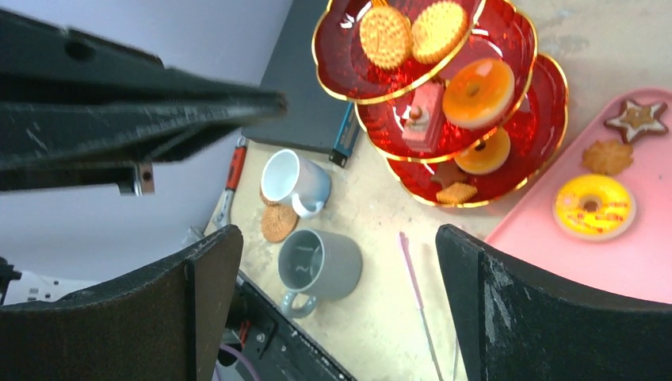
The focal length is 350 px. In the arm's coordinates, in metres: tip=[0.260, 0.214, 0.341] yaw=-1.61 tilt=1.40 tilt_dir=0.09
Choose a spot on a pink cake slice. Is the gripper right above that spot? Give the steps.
Pink cake slice: at (421, 134)
Spot straight below the gripper: (516, 312)
Gap right in the image ≈ -0.021 m
Gap up in the image ≈ 0.155 m
Image right, in the arm's axes = (cos(yaw), sin(yaw)) = (cos(-1.61), sin(-1.61)) = (-0.039, -0.999)
Image up, in the arm's axes = (-sin(yaw), cos(yaw)) = (0.999, -0.039)
Move = gap right × image right + gap up × image up = -0.021 × (-0.039, -0.999) + 0.155 × (0.999, -0.039) = (0.156, 0.015) m
Target = tip + move = (0.260, 0.214) + (0.156, 0.015) = (0.416, 0.229) m
Length of the move = √(0.156² + 0.015²) = 0.157 m
Lined up (within 0.02 m)? 0.157 ≥ 0.02, so no
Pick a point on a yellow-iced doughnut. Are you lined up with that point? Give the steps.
Yellow-iced doughnut: at (593, 205)
Spot straight below the gripper: (516, 312)
Gap right in the image ≈ 0.100 m
Gap up in the image ≈ 0.089 m
Image right, in the arm's axes = (cos(yaw), sin(yaw)) = (cos(-1.61), sin(-1.61)) = (-0.039, -0.999)
Image up, in the arm's axes = (-sin(yaw), cos(yaw)) = (0.999, -0.039)
Move = gap right × image right + gap up × image up = 0.100 × (-0.039, -0.999) + 0.089 × (0.999, -0.039) = (0.085, -0.103) m
Target = tip + move = (0.260, 0.214) + (0.085, -0.103) = (0.345, 0.111) m
Length of the move = √(0.085² + (-0.103)²) = 0.134 m
Lined up (within 0.02 m)? 0.134 ≥ 0.02, so no
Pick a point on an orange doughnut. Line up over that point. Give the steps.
Orange doughnut: at (479, 89)
Spot straight below the gripper: (516, 312)
Gap right in the image ≈ 0.041 m, after correcting for the viewing angle (in raw pixels, the point is left of the landing spot)
Gap up in the image ≈ 0.181 m
Image right, in the arm's axes = (cos(yaw), sin(yaw)) = (cos(-1.61), sin(-1.61)) = (-0.039, -0.999)
Image up, in the arm's axes = (-sin(yaw), cos(yaw)) = (0.999, -0.039)
Move = gap right × image right + gap up × image up = 0.041 × (-0.039, -0.999) + 0.181 × (0.999, -0.039) = (0.179, -0.048) m
Target = tip + move = (0.260, 0.214) + (0.179, -0.048) = (0.439, 0.166) m
Length of the move = √(0.179² + (-0.048)²) = 0.185 m
Lined up before the move (within 0.02 m)? 0.185 ≥ 0.02, so no
